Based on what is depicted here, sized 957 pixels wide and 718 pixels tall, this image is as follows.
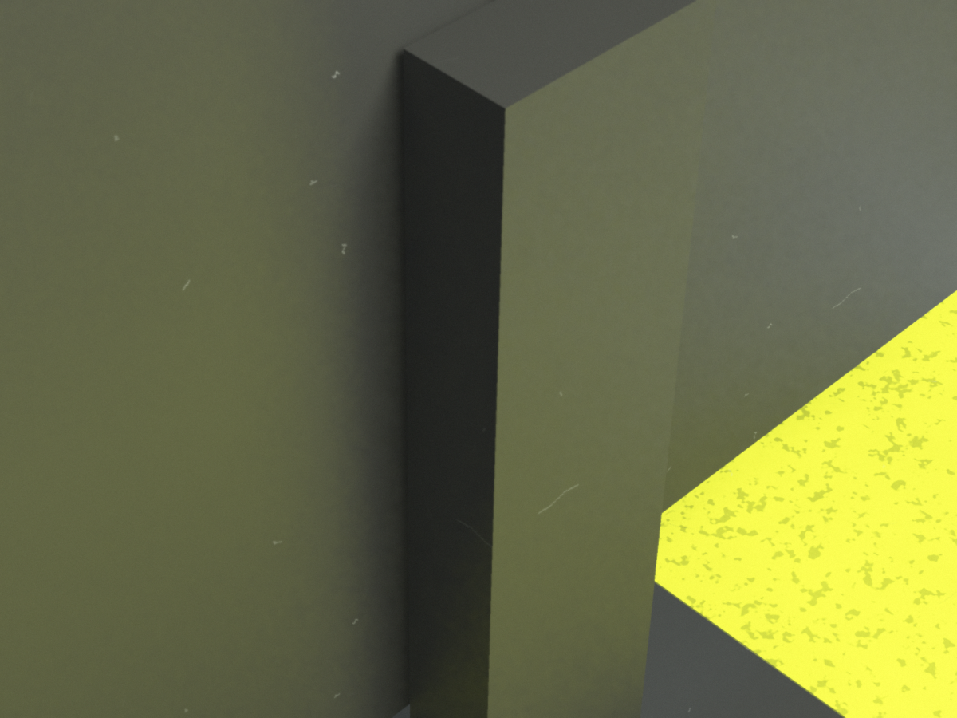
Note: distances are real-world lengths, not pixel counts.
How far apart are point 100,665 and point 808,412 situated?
367mm

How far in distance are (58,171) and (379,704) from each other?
0.193 meters

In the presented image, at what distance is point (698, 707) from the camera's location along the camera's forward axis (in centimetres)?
59.9

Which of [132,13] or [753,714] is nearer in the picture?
[132,13]

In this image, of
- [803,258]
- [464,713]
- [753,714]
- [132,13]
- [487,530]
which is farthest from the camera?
[753,714]

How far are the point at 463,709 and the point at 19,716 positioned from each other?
117 millimetres

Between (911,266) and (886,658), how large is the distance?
12.8 cm

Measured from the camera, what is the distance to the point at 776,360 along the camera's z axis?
0.539 meters

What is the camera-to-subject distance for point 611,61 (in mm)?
367

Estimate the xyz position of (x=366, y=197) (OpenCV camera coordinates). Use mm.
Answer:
(-20, -29, 380)

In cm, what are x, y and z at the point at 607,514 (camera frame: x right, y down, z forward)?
(2.8, 3.4, 45.3)

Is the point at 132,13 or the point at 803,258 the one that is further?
the point at 803,258

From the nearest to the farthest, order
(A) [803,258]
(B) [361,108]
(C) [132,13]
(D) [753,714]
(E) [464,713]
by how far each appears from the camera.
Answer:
(C) [132,13], (B) [361,108], (E) [464,713], (A) [803,258], (D) [753,714]

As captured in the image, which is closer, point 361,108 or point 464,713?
point 361,108

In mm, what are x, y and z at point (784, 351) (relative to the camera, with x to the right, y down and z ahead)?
(79, -2, 539)

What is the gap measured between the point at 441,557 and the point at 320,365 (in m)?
0.064

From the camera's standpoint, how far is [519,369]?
0.396 meters

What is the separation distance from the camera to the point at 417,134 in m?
0.374

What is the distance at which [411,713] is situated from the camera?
485mm

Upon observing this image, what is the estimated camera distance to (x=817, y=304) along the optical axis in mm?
540

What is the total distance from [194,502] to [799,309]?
0.663 feet

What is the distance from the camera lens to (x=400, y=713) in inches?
23.47

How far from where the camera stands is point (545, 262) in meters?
0.384
